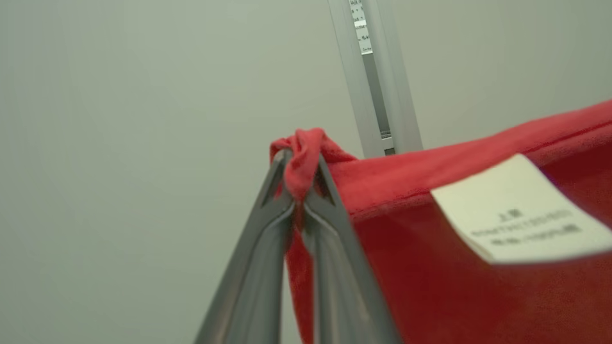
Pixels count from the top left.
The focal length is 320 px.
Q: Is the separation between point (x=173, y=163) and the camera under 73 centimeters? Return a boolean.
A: True
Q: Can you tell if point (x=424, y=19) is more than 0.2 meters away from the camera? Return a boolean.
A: True
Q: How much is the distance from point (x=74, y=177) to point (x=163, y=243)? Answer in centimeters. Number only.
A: 15.1
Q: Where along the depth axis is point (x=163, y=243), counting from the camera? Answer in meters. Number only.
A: 0.431
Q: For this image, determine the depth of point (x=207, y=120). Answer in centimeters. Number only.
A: 41.5
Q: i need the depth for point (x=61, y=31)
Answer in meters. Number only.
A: 0.369
